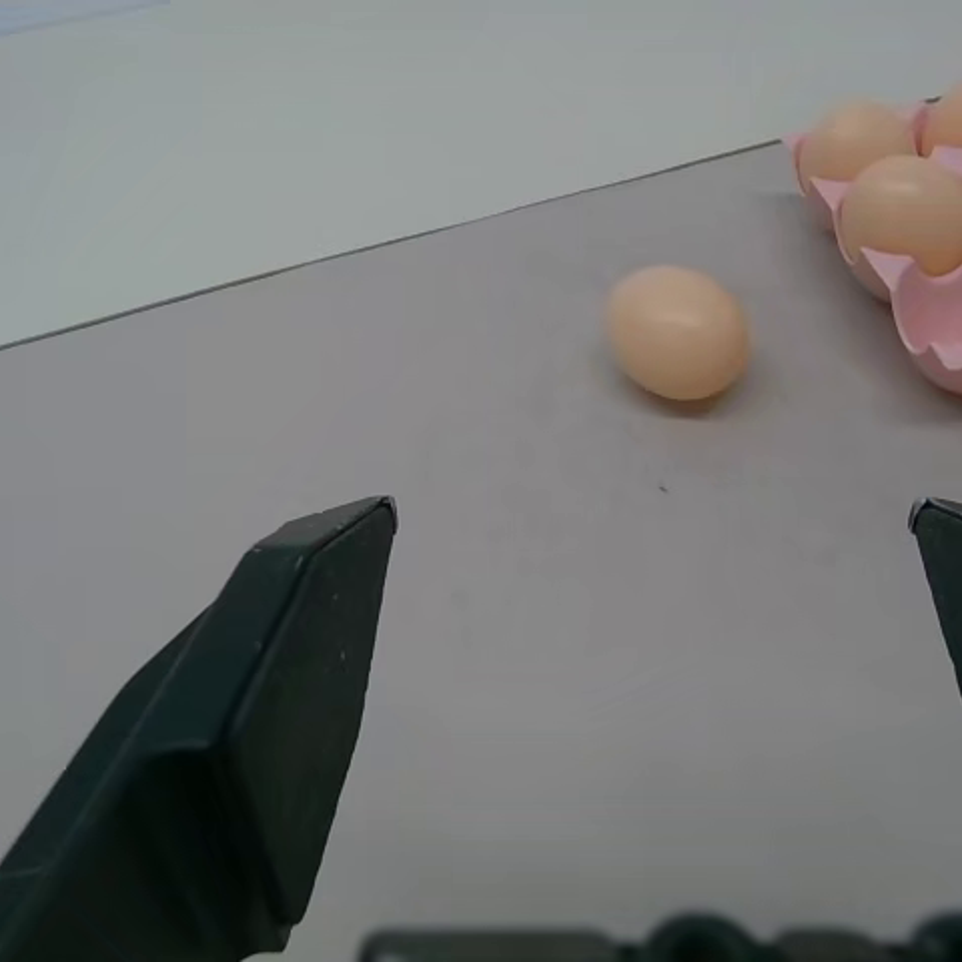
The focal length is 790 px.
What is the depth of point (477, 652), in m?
0.196
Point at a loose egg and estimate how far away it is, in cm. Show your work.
Pixel: (680, 335)
Edge pixels: (608, 333), (748, 333)
Span in the image = 748 - 608 = 140 px
Actual span ~ 4.2 cm
Distance = focal length * actual span / span in the image = 790 * 4.2 / 140 = 23.7 cm
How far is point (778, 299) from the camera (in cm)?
27.8
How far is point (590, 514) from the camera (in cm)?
22.3
